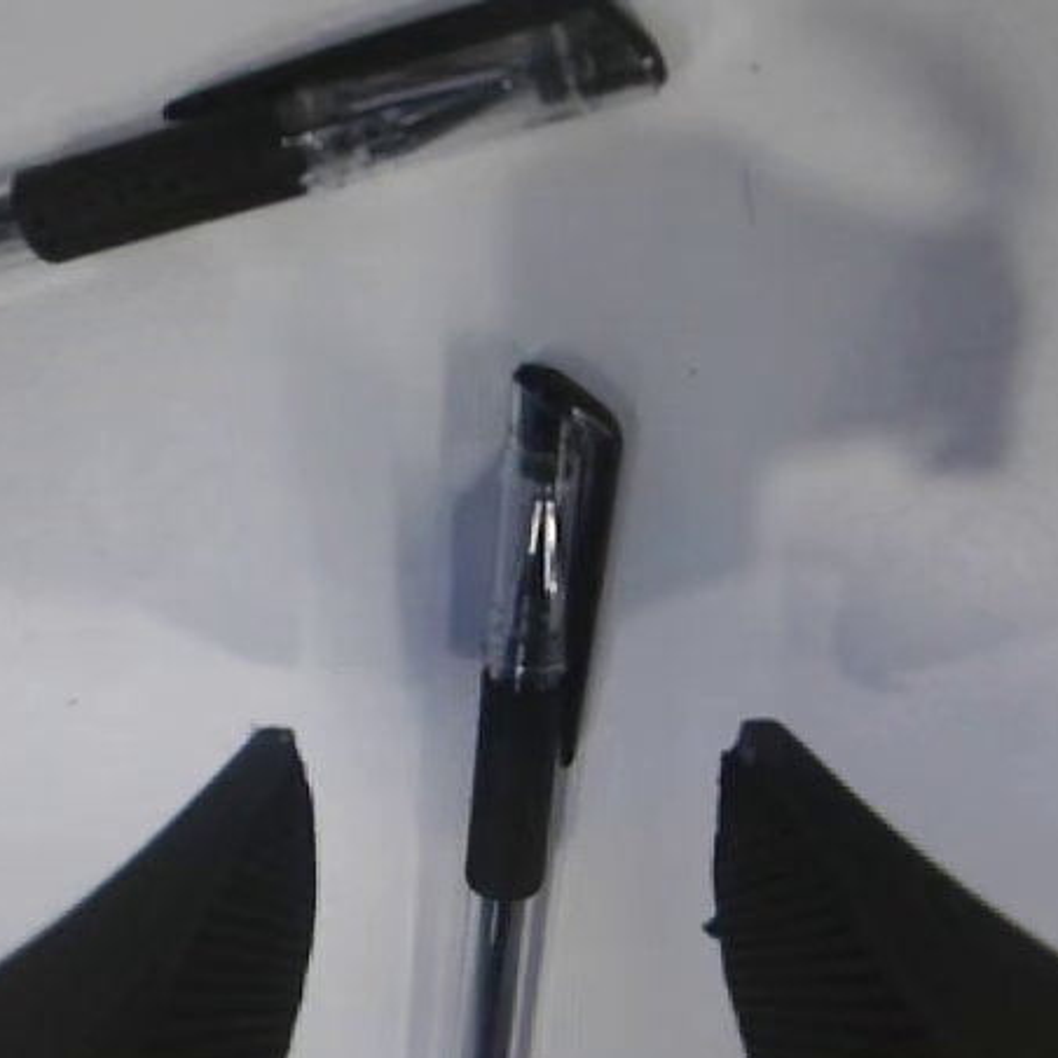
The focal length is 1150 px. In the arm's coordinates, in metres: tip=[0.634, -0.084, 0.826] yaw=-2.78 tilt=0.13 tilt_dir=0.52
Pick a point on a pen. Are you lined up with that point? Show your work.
Pen: pixel (537, 635)
Going straight down, the gripper lands at: (523, 662)
Offset right in the image ~ 0.002 m
Offset up in the image ~ 0.002 m
Image right, in the arm's axes = (cos(yaw), sin(yaw)) = (cos(-2.78), sin(-2.78)) = (-0.935, -0.354)
Image up, in the arm's axes = (-sin(yaw), cos(yaw)) = (0.354, -0.935)
Move = offset right * image right + offset up * image up = 0.002 * (-0.935, -0.354) + 0.002 * (0.354, -0.935) = (-0.001, -0.003) m
New position = tip + move = (0.634, -0.084) + (-0.001, -0.003) = (0.633, -0.087) m
Distance to move = sqrt((-0.001)**2 + (-0.003)**2) = 0.003 m
Lined up (within 0.02 m)? 0.003 < 0.02, so yes
